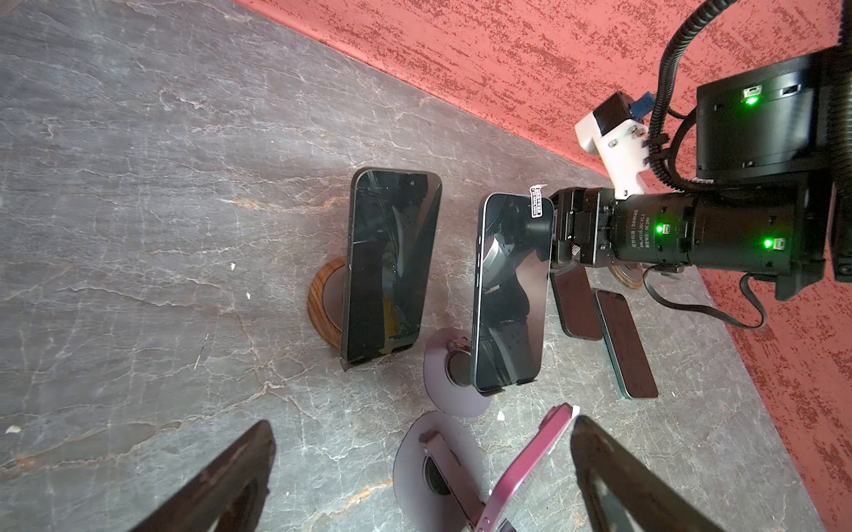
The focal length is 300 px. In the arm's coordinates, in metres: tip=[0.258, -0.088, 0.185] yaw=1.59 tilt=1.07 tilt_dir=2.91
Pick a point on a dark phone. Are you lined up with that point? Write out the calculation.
Dark phone: pixel (634, 375)
Spot straight below the gripper: (324, 452)
Offset right in the image ≈ 0.406 m
Offset up in the image ≈ 0.087 m
Image right, in the arm's axes = (cos(yaw), sin(yaw)) = (cos(1.59), sin(1.59)) = (-0.019, 1.000)
Image up, in the arm's axes = (-sin(yaw), cos(yaw)) = (-1.000, -0.019)
Move = offset right × image right + offset up × image up = 0.406 × (-0.019, 1.000) + 0.087 × (-1.000, -0.019) = (-0.095, 0.404) m
Target = tip + move = (0.258, -0.088) + (-0.095, 0.404) = (0.163, 0.316) m
Distance to move = √((-0.095)² + 0.404²) = 0.415 m
Lined up (within 0.02 m)? 0.415 ≥ 0.02, so no
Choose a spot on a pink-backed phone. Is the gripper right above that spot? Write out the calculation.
Pink-backed phone: pixel (557, 420)
Spot straight below the gripper: (324, 452)
Offset right in the image ≈ 0.098 m
Offset up in the image ≈ 0.011 m
Image right, in the arm's axes = (cos(yaw), sin(yaw)) = (cos(1.59), sin(1.59)) = (-0.019, 1.000)
Image up, in the arm's axes = (-sin(yaw), cos(yaw)) = (-1.000, -0.019)
Move = offset right × image right + offset up × image up = 0.098 × (-0.019, 1.000) + 0.011 × (-1.000, -0.019) = (-0.013, 0.098) m
Target = tip + move = (0.258, -0.088) + (-0.013, 0.098) = (0.245, 0.010) m
Distance to move = √((-0.013)² + 0.098²) = 0.099 m
Lined up (within 0.02 m)? 0.099 ≥ 0.02, so no
